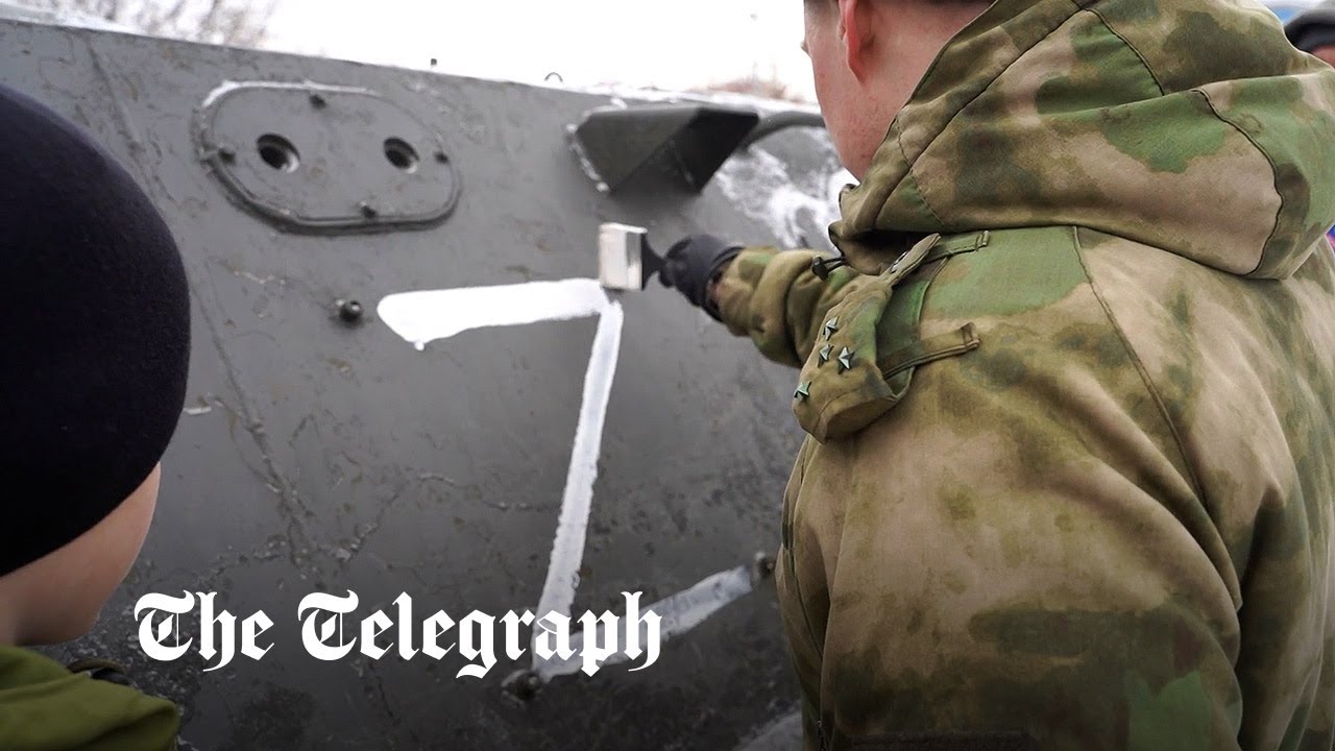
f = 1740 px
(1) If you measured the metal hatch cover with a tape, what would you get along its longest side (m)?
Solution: 0.35 metres
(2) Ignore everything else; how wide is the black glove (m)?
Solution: 0.10 metres
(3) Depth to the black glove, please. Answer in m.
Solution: 2.49 metres
